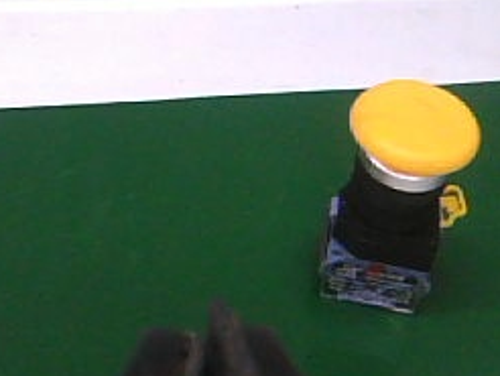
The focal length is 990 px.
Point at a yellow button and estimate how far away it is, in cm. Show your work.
Position in the image: (407, 122)
Opposite edges: (352, 128), (478, 128)
Size in pixels = 478 - 352 = 126 px
Real size ≈ 3.6 cm
Depth = focal length · real size / size in pixels = 990 · 3.6 / 126 = 28.3 cm
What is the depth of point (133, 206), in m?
0.359
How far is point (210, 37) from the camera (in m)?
0.535
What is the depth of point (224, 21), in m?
0.547
